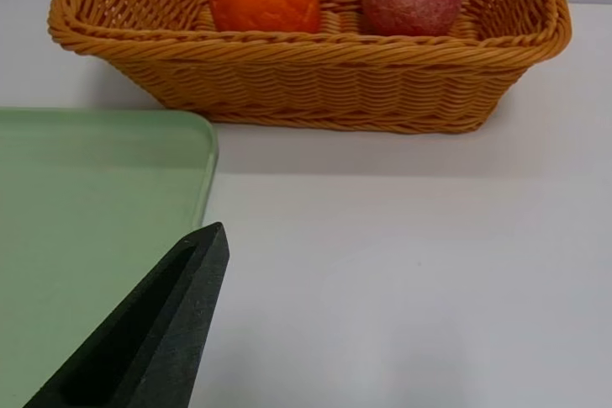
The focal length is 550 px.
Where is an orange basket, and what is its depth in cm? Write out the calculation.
Position in the image: (335, 80)
Opposite edges: (60, 45), (565, 45)
Apparent span = 565 - 60 = 505 px
Actual span ~ 27.3 cm
Depth = focal length * actual span / apparent span = 550 * 27.3 / 505 = 29.7 cm
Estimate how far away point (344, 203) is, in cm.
34.4
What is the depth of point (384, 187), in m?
0.353
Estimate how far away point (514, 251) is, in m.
0.326
